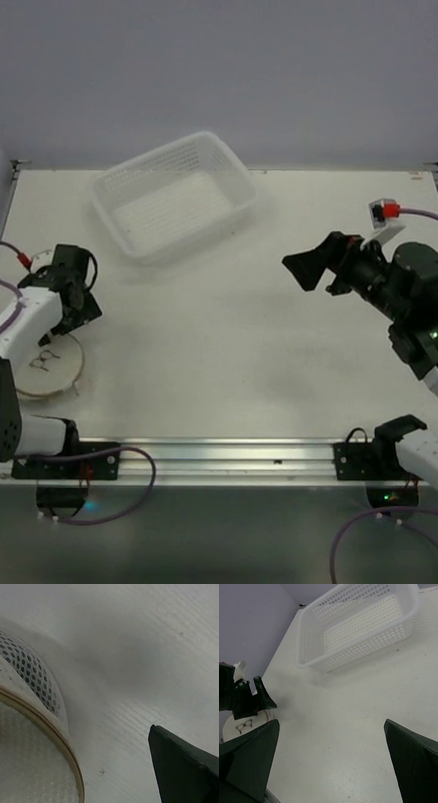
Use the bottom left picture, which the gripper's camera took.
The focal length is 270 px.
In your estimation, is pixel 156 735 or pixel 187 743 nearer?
pixel 187 743

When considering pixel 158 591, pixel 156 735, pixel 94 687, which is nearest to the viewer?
pixel 156 735

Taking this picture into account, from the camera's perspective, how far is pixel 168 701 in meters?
0.198

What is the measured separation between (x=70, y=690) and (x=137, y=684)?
5.0 cm

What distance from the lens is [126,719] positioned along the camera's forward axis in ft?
0.669

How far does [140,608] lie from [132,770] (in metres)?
0.124

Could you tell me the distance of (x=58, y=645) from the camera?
0.189 m

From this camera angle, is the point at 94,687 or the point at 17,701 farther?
the point at 94,687

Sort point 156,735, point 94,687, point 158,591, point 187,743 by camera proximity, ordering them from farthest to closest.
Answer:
point 94,687
point 158,591
point 156,735
point 187,743

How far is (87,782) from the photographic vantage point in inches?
8.73

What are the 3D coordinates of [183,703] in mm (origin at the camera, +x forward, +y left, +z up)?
(198, -54, -7)

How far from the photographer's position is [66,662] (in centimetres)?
19.3

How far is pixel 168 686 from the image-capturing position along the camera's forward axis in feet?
0.639

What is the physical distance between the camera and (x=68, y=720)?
20.6cm

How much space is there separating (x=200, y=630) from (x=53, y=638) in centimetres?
10.1

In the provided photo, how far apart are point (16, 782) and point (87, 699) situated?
8.0 centimetres

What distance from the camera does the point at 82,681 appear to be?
196mm

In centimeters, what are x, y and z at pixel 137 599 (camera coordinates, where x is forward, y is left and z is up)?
(17.8, -1.8, 6.3)

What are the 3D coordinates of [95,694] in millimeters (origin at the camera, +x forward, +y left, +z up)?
(199, 11, -1)

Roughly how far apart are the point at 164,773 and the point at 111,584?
123 mm

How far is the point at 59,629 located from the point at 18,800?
0.373 ft

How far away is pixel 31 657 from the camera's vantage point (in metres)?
0.181

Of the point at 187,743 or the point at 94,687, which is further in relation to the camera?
the point at 94,687
